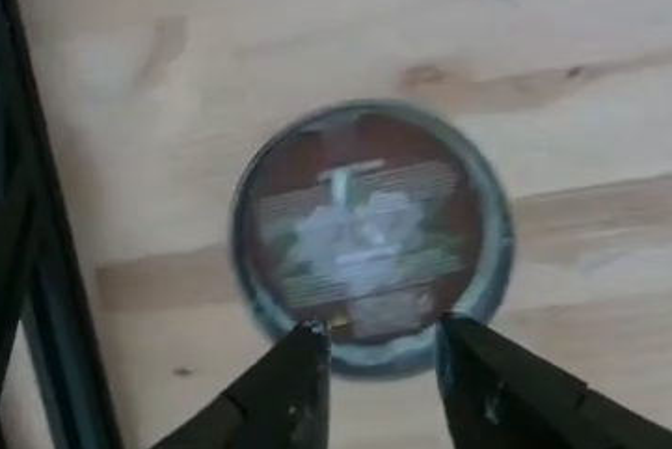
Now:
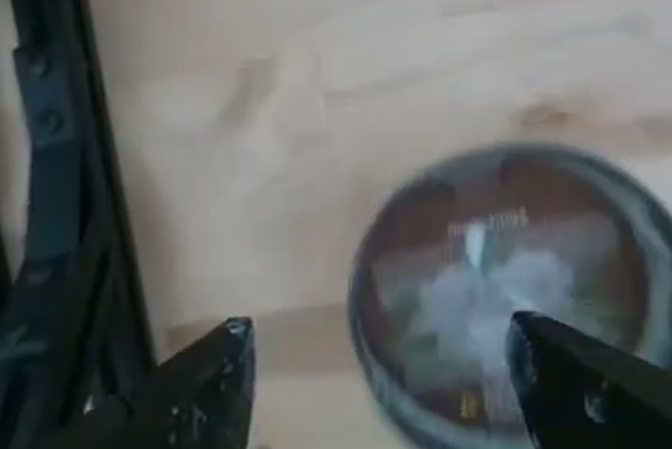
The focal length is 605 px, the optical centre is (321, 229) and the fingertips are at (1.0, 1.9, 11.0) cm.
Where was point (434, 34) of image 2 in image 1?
out of view
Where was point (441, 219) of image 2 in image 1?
[311, 164]
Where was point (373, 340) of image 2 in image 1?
[258, 267]
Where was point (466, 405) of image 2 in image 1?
[335, 319]
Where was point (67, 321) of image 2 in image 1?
out of view
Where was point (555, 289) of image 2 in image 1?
[408, 225]
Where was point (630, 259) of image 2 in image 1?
[467, 200]
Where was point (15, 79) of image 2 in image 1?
out of view
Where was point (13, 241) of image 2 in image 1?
out of view
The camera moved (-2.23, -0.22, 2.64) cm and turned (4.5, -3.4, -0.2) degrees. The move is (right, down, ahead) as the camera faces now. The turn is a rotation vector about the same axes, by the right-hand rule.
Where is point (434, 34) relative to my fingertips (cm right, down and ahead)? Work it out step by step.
In image 1: out of view, so can't triangulate
Depth ≈ 21.5 cm
Right of the camera = (x - centre x) · depth / focal length = (434 - 321) · 21.5 / 605 = 4.0 cm
Down from the camera = (y - centre y) · depth / focal length = (34 - 229) · 21.5 / 605 = -6.9 cm
From the fingertips = (right, down, depth) - fingertips = (4.0, -6.9, 21.5) - (1.0, 1.9, 11.0) = (3.0, -8.8, 10.5) cm
Would the fingertips close on that exact spot? no
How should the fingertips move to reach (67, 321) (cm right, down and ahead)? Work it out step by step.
In image 1: out of view, so can't triangulate
Depth ≈ 17.7 cm
Right of the camera = (x - centre x) · depth / focal length = (67 - 321) · 17.7 / 605 = -7.4 cm
Down from the camera = (y - centre y) · depth / focal length = (321 - 229) · 17.7 / 605 = 2.7 cm
From the fingertips = (right, down, depth) - fingertips = (-7.4, 2.7, 17.7) - (1.0, 1.9, 11.0) = (-8.4, 0.8, 6.7) cm
Would the fingertips close on that exact spot? no
